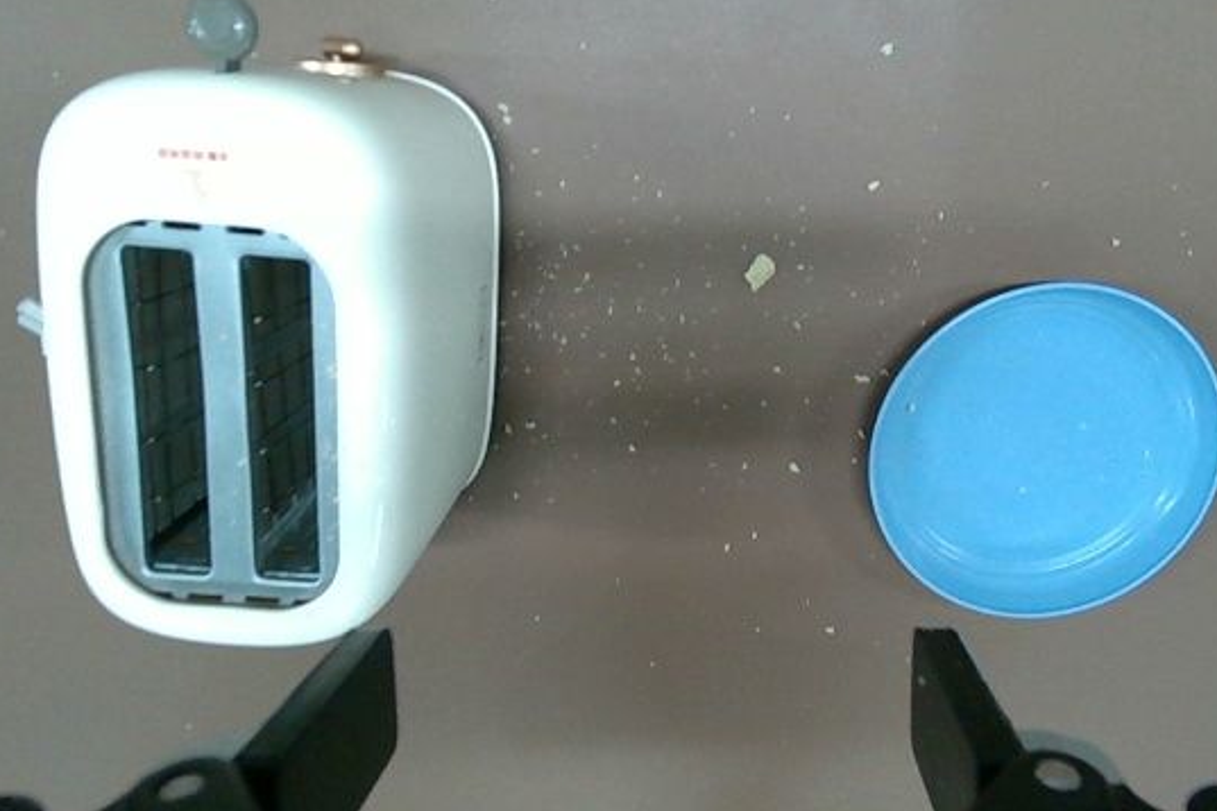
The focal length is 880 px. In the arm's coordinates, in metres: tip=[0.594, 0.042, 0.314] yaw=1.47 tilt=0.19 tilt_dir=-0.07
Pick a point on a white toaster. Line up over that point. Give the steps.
White toaster: at (268, 243)
Where the gripper would land: (689, 269)
Offset right in the picture: about -0.143 m
Offset up in the picture: about 0.048 m
Picture right, in the arm's axes = (cos(yaw), sin(yaw)) = (cos(1.47), sin(1.47)) = (0.101, 0.995)
Picture up, in the arm's axes = (-sin(yaw), cos(yaw)) = (-0.995, 0.101)
Move = offset right * picture right + offset up * picture up = -0.143 * (0.101, 0.995) + 0.048 * (-0.995, 0.101) = (-0.062, -0.137) m
Target = tip + move = (0.594, 0.042) + (-0.062, -0.137) = (0.532, -0.095) m
Length of the move = sqrt((-0.062)^2 + (-0.137)^2) = 0.150 m
Lined up to begin with (within 0.02 m)? 0.150 >= 0.02, so no
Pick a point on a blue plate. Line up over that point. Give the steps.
Blue plate: at (1050, 442)
Where the gripper would land: (689, 269)
Offset right in the picture: about 0.203 m
Offset up in the picture: about -0.104 m
Picture right, in the arm's axes = (cos(yaw), sin(yaw)) = (cos(1.47), sin(1.47)) = (0.101, 0.995)
Picture up, in the arm's axes = (-sin(yaw), cos(yaw)) = (-0.995, 0.101)
Move = offset right * picture right + offset up * picture up = 0.203 * (0.101, 0.995) + (-0.104) * (-0.995, 0.101) = (0.124, 0.191) m
Target = tip + move = (0.594, 0.042) + (0.124, 0.191) = (0.718, 0.233) m
Length of the move = sqrt(0.124^2 + 0.191^2) = 0.228 m
Lined up to begin with (within 0.02 m)? 0.228 >= 0.02, so no
